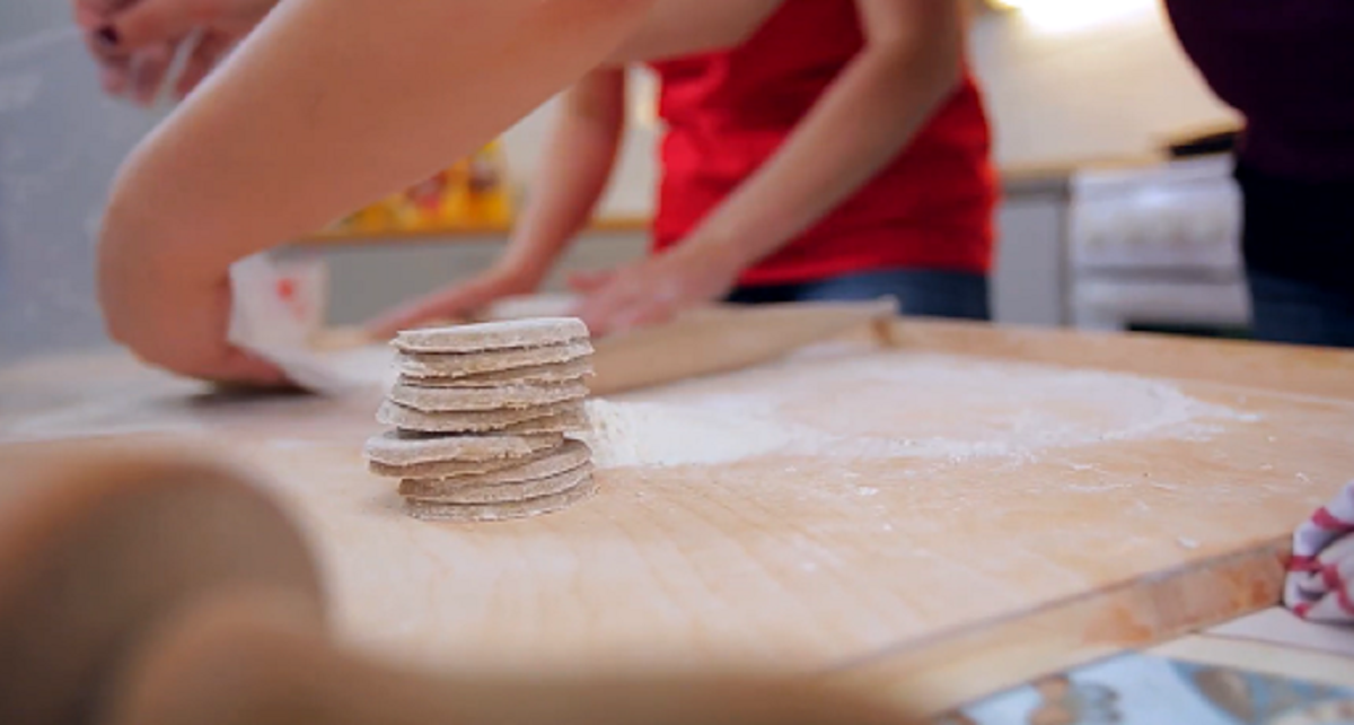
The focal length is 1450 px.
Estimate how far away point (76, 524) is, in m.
0.343
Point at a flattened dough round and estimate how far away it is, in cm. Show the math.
Pixel: (485, 419)
Edge pixels: (377, 419), (585, 419)
Span in pixels = 585 - 377 = 208 px
Real span ≈ 6.9 cm
Distance = focal length * real span / span in pixels = 1450 * 6.9 / 208 = 48.1 cm
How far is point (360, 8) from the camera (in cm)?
48.4
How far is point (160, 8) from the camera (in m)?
0.699
